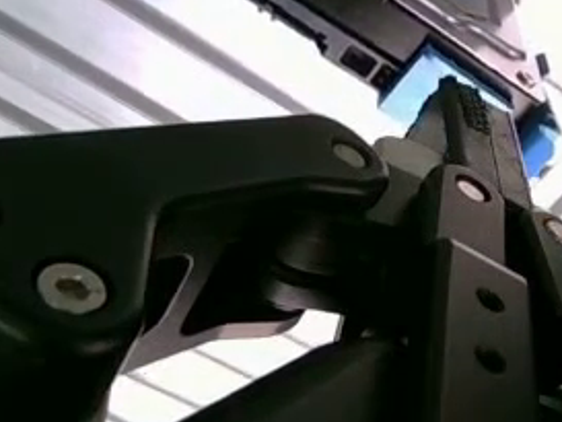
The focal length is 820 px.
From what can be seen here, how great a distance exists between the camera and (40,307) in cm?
7.4

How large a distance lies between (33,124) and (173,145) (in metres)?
0.313

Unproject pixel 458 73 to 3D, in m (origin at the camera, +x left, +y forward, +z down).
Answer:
(-0.041, 0.183, -0.032)

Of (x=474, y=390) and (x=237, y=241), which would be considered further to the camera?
(x=237, y=241)

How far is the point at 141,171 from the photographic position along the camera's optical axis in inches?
3.75

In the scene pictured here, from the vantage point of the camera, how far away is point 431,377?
78 millimetres

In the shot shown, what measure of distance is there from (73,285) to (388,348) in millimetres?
33

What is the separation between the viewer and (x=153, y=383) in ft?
1.585

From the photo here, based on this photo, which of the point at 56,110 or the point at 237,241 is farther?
the point at 56,110

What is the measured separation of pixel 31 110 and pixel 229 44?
0.327 feet

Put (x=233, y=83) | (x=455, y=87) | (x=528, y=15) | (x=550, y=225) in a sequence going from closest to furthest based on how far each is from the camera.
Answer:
(x=550, y=225) → (x=455, y=87) → (x=528, y=15) → (x=233, y=83)

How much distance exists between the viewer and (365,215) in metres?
0.112

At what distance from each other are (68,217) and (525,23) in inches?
11.33

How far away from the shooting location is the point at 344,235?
111 millimetres

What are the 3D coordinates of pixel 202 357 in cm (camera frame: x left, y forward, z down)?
(4.2, 46.6, 8.1)

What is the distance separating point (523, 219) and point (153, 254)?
0.192 feet

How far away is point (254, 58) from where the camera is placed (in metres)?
0.361

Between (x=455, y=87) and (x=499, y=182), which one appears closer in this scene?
(x=499, y=182)

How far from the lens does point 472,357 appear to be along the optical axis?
0.269 feet

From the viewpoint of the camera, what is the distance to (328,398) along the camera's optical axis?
80 millimetres

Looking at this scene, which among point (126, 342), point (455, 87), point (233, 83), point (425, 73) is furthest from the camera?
point (233, 83)

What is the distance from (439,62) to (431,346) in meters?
0.112

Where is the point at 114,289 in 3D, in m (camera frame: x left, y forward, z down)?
(0.015, 0.079, 0.007)
